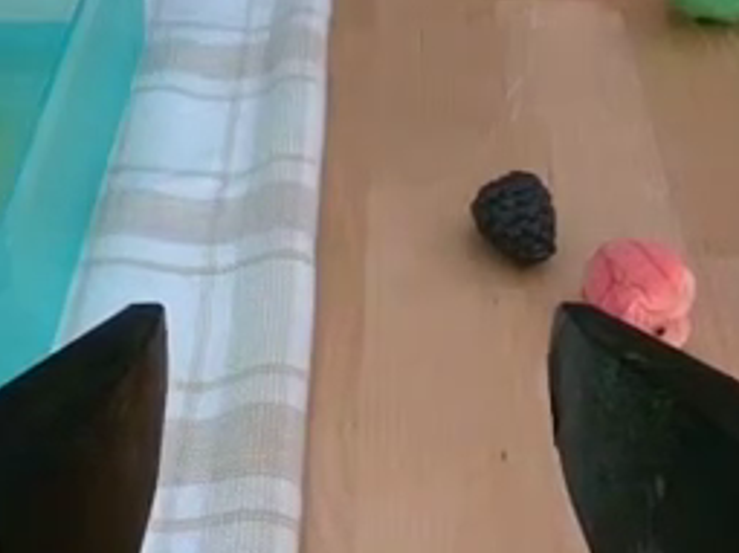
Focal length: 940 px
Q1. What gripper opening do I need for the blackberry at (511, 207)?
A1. 2.1 cm

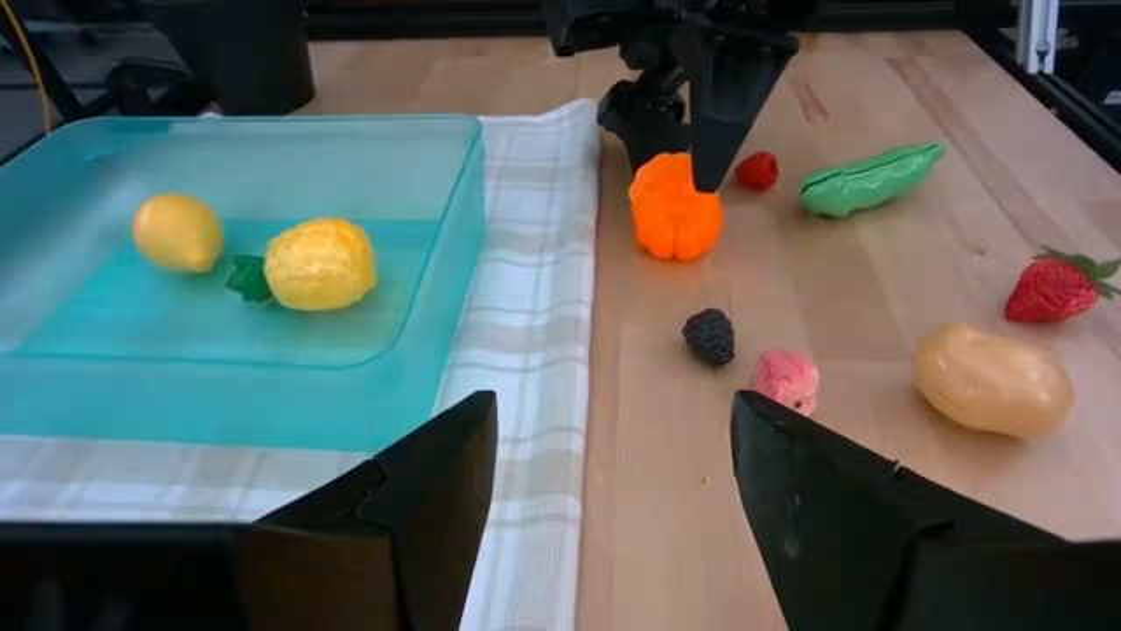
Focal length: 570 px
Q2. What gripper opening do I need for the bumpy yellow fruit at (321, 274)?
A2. 5.2 cm

